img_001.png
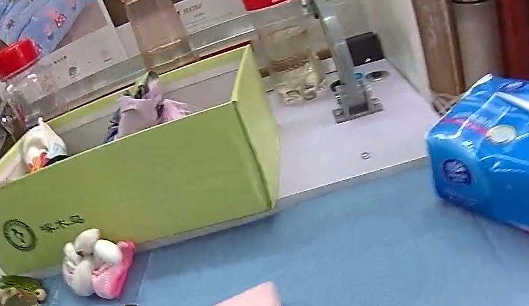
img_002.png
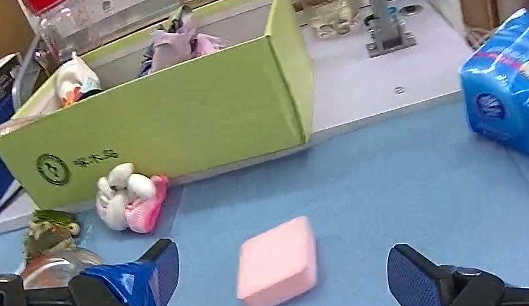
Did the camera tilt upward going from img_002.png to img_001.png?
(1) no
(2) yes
(2) yes
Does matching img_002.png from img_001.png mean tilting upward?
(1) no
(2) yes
(1) no
